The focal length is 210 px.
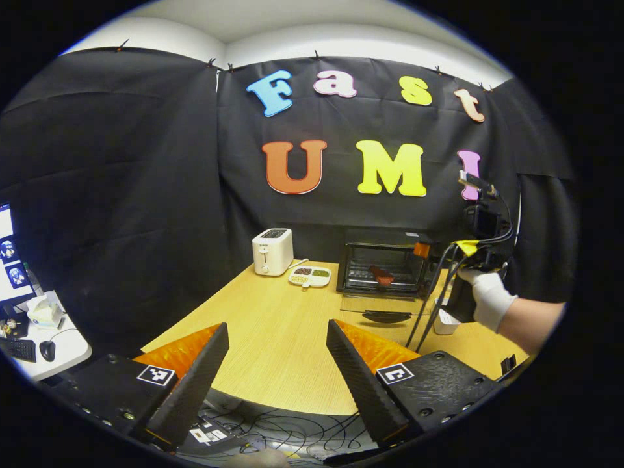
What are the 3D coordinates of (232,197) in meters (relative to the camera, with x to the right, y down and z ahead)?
(-0.401, -0.213, 0.990)

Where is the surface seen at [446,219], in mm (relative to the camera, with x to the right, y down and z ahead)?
(666, -84, 868)

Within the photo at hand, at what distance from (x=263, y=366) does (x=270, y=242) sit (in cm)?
48.7

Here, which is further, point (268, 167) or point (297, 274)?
point (268, 167)

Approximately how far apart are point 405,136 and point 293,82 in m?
0.68

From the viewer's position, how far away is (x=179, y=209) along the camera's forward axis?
76.3 cm

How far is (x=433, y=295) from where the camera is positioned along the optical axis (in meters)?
0.62

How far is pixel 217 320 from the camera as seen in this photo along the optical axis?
0.48m

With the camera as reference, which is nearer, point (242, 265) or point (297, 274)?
point (297, 274)

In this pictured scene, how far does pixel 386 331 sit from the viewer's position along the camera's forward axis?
465 mm

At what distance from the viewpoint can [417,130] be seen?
825 millimetres

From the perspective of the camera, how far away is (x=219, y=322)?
0.47 meters

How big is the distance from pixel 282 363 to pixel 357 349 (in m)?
0.35

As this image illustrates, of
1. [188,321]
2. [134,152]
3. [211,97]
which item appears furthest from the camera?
[211,97]

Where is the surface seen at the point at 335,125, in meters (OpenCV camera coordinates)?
(0.137, -0.603, 0.890)

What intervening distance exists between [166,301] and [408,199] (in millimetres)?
1249

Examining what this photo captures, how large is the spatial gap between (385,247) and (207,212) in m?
0.79

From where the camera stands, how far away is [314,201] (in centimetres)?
96.3

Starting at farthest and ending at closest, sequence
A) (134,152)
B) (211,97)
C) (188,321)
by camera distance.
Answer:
(211,97) → (134,152) → (188,321)

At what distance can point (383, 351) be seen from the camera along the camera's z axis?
0.316 ft

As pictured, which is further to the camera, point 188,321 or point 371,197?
point 371,197

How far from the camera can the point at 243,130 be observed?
0.89 metres

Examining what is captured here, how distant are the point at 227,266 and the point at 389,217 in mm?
866
